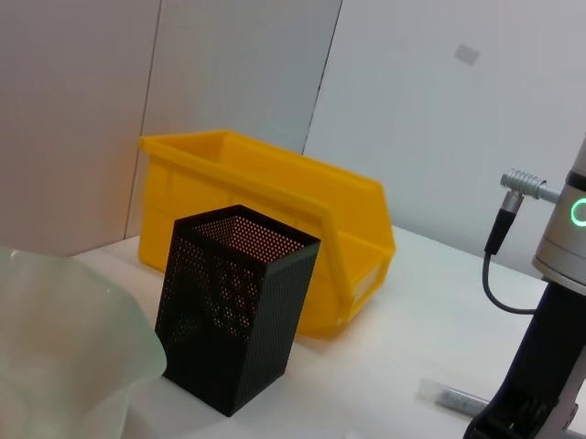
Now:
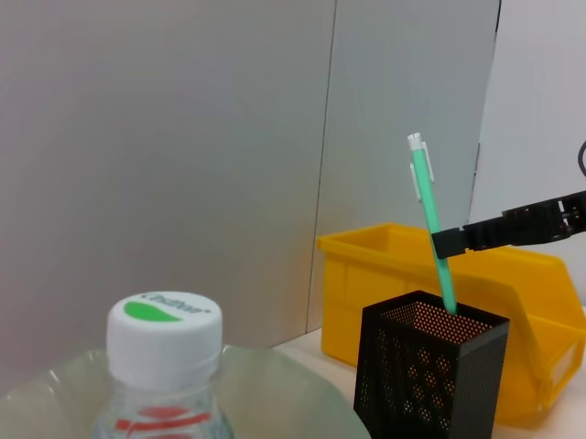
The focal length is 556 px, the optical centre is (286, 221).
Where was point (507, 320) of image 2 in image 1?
[318, 241]
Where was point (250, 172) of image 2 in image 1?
[61, 51]
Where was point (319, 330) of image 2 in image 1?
[137, 237]
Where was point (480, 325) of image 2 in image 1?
[293, 243]
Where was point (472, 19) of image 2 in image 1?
out of view
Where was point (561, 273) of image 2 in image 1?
[378, 196]
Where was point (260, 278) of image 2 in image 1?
[70, 176]
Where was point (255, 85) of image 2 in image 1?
out of view
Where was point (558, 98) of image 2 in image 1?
[404, 23]
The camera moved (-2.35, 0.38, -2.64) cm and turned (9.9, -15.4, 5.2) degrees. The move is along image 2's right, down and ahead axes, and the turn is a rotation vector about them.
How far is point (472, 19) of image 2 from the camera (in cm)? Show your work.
Same point in image 1: out of view, so can't triangulate
Depth by eye ≈ 76.6 cm
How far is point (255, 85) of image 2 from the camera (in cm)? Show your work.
Same point in image 1: out of view, so can't triangulate
Depth by eye ≈ 47.6 cm
